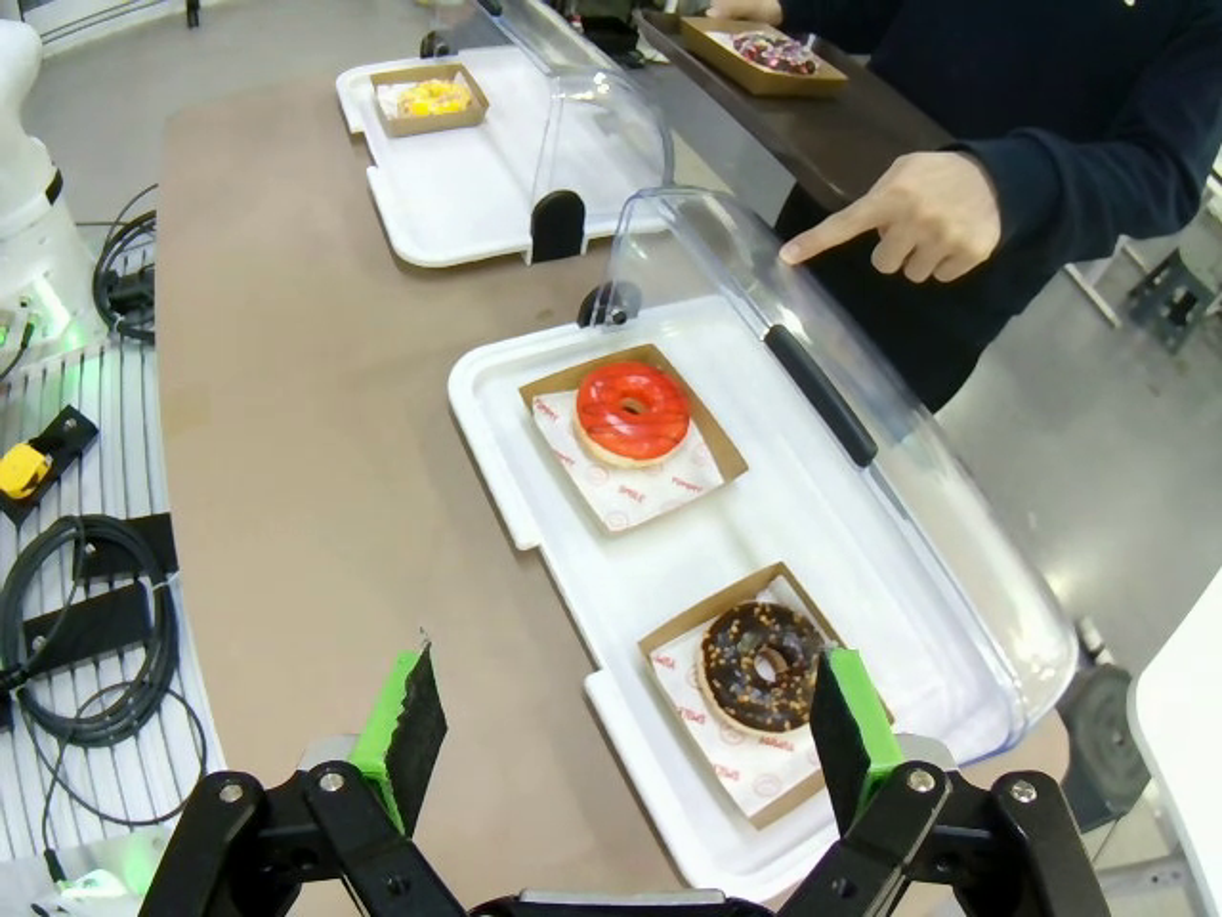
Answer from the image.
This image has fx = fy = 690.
The answer for where the chocolate donut at 757,631 is vertically in the image relative to the cardboard box at 728,459 is down.
Along the image's vertical axis, the brown box at 760,81 is displaced from the chocolate donut at 757,631 in this direction: up.
The vertical direction in the picture that takes the red-glazed donut at 634,415 to the brown box at 760,81 is up.
